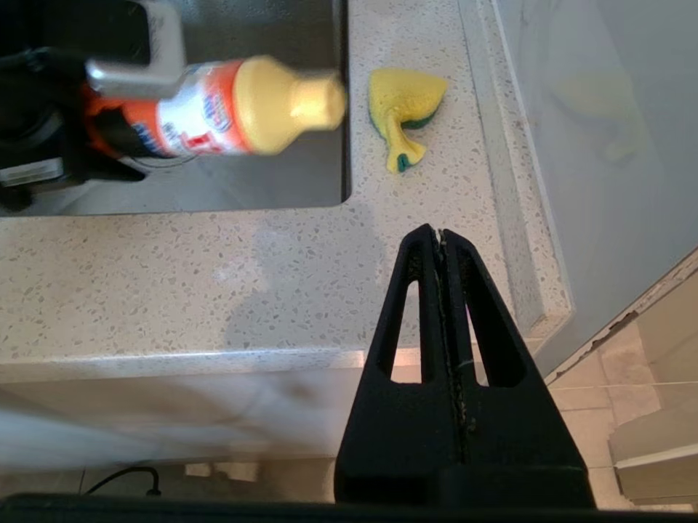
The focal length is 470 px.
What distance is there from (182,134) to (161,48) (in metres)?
0.05

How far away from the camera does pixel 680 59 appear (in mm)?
155

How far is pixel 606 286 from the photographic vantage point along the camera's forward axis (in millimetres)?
214

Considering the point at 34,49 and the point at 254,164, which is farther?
the point at 254,164

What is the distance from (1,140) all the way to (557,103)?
0.30 metres

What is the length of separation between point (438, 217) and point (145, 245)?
197 millimetres

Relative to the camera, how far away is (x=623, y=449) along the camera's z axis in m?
1.02

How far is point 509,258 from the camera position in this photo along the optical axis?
1.000 ft

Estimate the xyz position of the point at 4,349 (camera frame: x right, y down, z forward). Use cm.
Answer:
(-20.4, 5.3, 29.7)

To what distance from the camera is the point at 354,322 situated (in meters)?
0.29

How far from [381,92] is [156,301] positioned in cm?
21.4

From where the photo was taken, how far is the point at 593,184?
22.2 cm

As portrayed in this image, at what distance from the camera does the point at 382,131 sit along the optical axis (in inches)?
13.73

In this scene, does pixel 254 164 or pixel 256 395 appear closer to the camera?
pixel 256 395

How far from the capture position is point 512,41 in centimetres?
32.8

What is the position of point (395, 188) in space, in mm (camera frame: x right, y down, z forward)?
(34, -52, 336)

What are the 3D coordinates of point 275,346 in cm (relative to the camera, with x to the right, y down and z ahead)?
(-4.4, 5.1, 28.7)

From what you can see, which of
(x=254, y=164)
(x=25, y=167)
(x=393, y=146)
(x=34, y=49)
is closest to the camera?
(x=34, y=49)

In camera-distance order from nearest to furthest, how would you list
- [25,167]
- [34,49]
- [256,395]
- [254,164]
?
1. [34,49]
2. [25,167]
3. [256,395]
4. [254,164]

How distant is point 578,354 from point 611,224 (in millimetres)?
83

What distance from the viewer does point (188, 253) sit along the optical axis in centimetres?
31.7

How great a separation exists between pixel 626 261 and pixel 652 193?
3.4cm

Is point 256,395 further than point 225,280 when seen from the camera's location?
Yes
